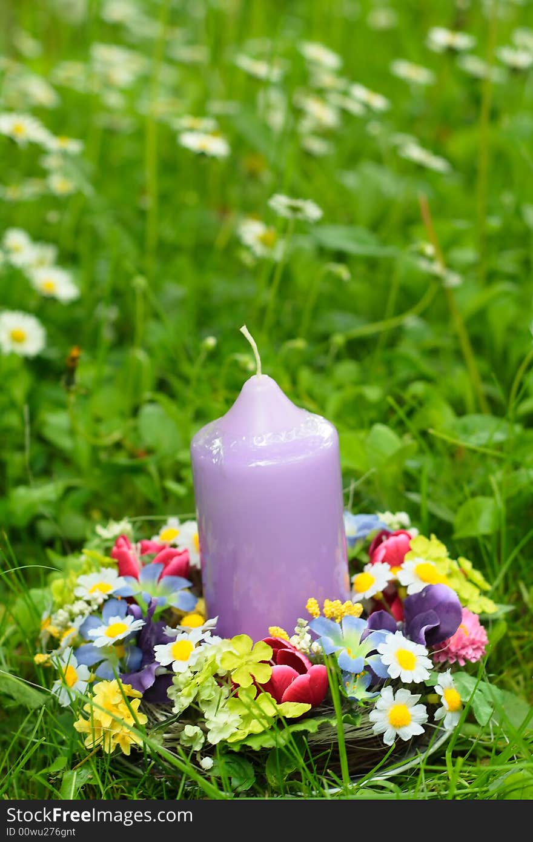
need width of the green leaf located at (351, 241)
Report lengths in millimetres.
That'd be about 17mm.
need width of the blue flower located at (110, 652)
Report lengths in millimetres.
That'd be about 30mm.
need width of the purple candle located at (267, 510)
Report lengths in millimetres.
That'd be about 54mm.
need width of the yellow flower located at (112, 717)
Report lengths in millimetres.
That'd be about 26mm.
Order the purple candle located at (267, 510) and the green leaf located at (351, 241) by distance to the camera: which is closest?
The nearer one is the purple candle.
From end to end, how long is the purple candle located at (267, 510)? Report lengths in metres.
Around 0.117m, longest side.
